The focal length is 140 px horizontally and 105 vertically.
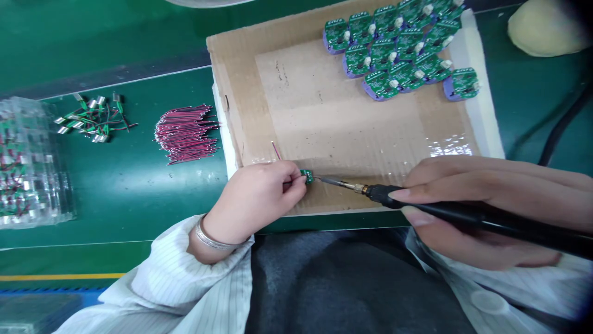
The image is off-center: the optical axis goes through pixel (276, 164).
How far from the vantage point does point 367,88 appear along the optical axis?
0.625 ft

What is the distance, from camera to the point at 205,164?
230mm

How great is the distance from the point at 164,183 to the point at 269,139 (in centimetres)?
20.0

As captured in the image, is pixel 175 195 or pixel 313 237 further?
pixel 175 195

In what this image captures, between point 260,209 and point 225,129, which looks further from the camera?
point 225,129

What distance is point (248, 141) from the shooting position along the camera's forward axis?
21.4 centimetres

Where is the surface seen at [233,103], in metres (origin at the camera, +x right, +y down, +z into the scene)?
(-0.064, -0.120, 0.214)

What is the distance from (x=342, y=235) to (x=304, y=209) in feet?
0.28

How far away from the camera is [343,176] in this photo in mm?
198

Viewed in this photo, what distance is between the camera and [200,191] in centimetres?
23.2

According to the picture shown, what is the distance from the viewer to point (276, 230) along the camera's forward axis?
0.22 meters

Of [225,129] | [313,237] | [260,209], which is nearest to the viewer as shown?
[260,209]

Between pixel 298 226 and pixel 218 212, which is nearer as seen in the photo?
pixel 218 212

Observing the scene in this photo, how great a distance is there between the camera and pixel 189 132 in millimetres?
217

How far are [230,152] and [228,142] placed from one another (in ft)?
0.07

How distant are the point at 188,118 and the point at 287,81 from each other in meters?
0.16

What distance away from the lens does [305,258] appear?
6.54 inches

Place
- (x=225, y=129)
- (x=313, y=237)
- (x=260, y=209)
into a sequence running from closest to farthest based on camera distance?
(x=260, y=209) < (x=313, y=237) < (x=225, y=129)

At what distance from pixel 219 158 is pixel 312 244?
0.682 ft

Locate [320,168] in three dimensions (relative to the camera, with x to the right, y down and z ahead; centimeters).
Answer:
(6.2, 0.6, 20.2)

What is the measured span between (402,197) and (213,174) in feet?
0.74

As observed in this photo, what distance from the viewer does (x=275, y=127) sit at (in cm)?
20.9

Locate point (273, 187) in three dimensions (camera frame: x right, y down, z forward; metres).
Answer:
(-0.003, 0.027, 0.132)
